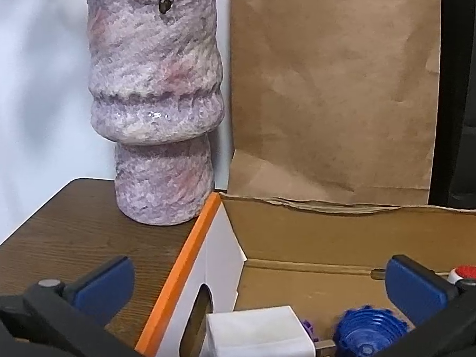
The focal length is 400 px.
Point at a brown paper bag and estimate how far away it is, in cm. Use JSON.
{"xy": [335, 41], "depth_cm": 34.1}
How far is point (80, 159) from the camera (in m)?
0.50
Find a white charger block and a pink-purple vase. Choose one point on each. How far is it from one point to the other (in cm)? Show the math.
White charger block: at (269, 337), depth: about 19.5 cm
Pink-purple vase: at (155, 76), depth: about 31.2 cm
Difference across the image: about 18.6 cm
Depth difference = 31.2 - 19.5 = 11.7 cm
Total distance = sqrt(difference across the image^2 + depth difference^2) = sqrt(18.6^2 + 11.7^2) = 22.0 cm
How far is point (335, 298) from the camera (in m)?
0.29
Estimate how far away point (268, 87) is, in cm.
37.4
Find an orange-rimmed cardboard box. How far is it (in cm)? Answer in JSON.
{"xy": [249, 253], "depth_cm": 32.5}
